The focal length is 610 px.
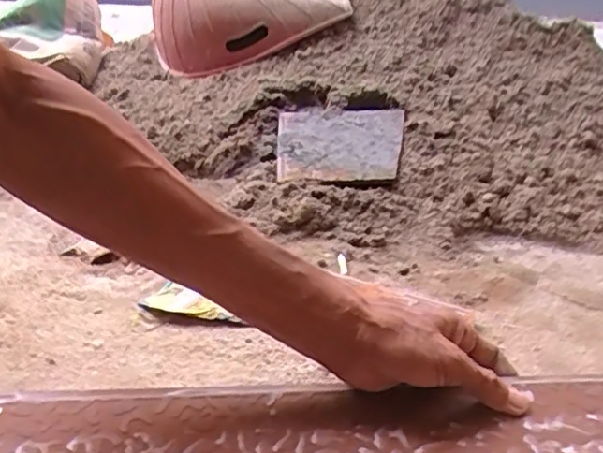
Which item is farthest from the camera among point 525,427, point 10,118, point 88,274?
point 88,274

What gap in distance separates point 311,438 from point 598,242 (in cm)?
65.5

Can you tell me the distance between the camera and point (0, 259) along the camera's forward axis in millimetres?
762

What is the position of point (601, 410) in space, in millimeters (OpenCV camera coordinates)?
(220, 135, 444)

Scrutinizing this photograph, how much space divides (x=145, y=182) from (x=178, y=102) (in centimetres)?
71.4

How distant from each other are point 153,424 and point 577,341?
50.2 cm

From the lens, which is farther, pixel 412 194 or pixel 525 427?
pixel 412 194

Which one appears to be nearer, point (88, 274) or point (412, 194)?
point (88, 274)

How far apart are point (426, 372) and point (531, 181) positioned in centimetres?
60.5

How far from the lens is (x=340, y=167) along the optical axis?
2.923 feet

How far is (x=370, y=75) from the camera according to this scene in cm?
106.2

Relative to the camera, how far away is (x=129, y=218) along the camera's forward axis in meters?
0.403

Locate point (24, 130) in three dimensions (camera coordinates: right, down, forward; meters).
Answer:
(-0.176, -0.061, 0.386)

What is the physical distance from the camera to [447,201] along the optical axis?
882 millimetres

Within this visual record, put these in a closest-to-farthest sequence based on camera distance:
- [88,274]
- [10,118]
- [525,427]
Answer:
[10,118], [525,427], [88,274]

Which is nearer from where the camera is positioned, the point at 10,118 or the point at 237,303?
the point at 10,118

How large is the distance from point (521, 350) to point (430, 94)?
0.504 m

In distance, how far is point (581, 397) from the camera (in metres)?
0.457

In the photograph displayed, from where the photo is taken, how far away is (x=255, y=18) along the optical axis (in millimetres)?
1109

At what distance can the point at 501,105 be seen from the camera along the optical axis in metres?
1.060

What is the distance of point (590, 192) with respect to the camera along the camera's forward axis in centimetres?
94.2

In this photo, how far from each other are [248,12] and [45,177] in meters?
0.808

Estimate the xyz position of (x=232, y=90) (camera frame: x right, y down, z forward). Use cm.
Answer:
(-11.9, -23.5, 104.6)
